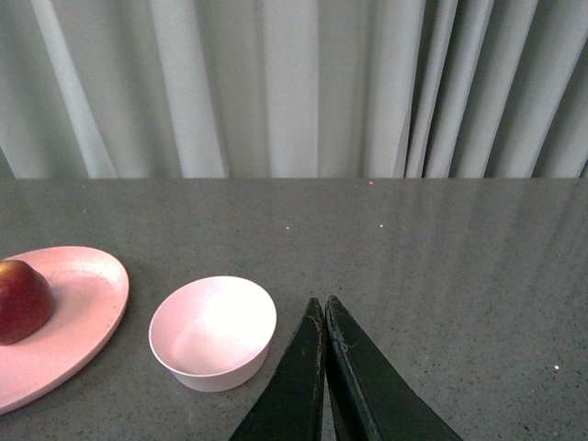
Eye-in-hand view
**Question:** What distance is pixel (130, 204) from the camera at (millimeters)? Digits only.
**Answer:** 639

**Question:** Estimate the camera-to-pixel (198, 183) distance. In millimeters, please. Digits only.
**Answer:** 712

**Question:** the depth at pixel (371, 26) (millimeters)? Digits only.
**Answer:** 571

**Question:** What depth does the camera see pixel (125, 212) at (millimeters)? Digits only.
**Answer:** 614

